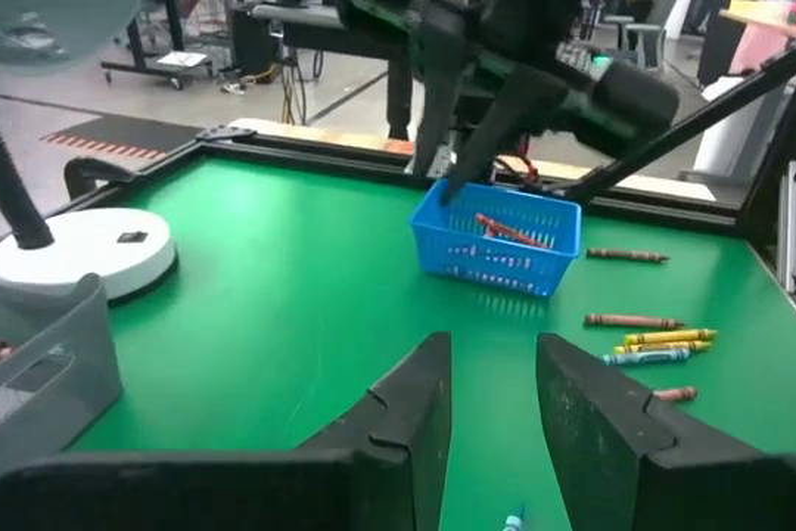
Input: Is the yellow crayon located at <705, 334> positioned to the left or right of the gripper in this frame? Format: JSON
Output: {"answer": "right"}
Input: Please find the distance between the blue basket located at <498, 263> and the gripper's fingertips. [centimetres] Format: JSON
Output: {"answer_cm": 32.3}
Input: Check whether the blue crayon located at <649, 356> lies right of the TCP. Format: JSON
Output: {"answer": true}
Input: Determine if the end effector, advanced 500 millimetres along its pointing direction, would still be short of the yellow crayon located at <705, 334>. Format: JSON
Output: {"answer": false}
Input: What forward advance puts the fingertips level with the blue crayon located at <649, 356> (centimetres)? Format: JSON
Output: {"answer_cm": 23.8}
